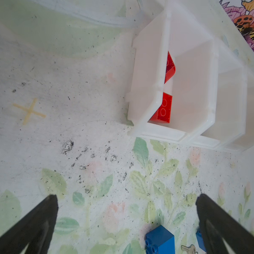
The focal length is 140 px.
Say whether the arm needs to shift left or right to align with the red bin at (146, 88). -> From the hand's current position, the red bin at (146, 88) is to the right.
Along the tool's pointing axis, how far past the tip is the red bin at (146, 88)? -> In the pointing direction, the distance still to close between the jaws and the red bin at (146, 88) is 12.7 cm.
